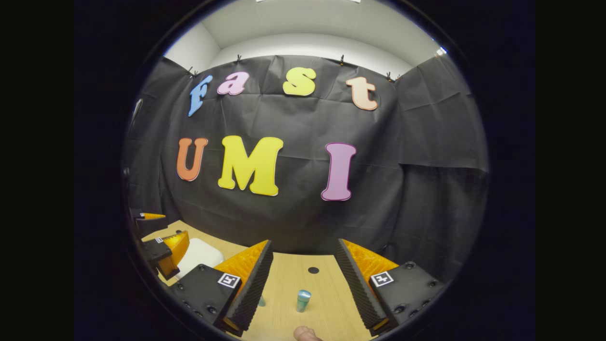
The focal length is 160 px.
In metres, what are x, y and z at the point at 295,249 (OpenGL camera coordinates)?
(-0.046, -0.508, -0.746)

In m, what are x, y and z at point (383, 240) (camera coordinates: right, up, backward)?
(0.533, -0.530, -0.802)

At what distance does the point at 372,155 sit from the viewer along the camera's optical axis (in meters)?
0.80

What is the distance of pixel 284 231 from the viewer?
73.5cm

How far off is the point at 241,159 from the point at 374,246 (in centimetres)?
99.6

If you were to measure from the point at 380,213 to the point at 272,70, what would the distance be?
1229 mm

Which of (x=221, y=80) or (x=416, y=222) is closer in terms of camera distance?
(x=416, y=222)

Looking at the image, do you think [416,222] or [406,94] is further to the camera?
[406,94]

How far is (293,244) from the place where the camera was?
0.74 meters

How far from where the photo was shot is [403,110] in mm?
831

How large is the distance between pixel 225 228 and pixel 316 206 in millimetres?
546

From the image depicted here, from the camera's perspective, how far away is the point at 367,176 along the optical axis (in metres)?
0.80

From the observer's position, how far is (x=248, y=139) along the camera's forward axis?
732 mm

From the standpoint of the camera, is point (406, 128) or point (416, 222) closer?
point (416, 222)

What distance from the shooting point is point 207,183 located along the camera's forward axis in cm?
73.5

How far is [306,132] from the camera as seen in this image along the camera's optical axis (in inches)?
29.88

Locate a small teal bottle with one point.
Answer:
[303,300]

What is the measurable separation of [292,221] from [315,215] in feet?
0.40
